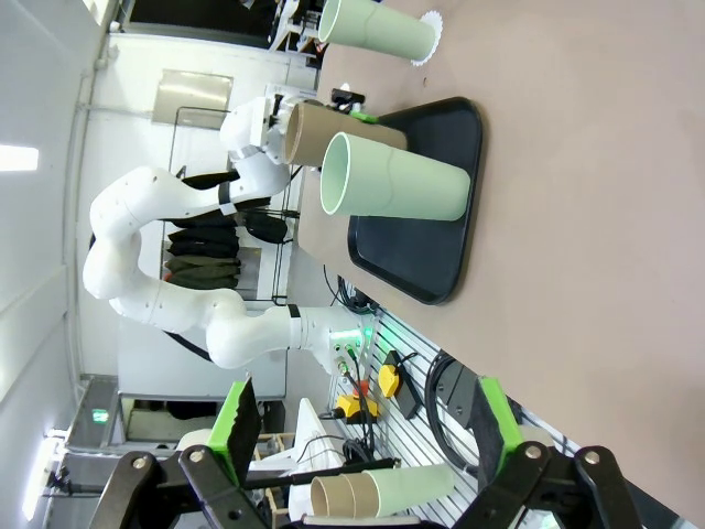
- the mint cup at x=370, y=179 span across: 7.3 cm
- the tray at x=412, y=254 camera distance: 56.5 cm
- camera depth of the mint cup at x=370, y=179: 38.5 cm
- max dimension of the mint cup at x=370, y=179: 17.1 cm
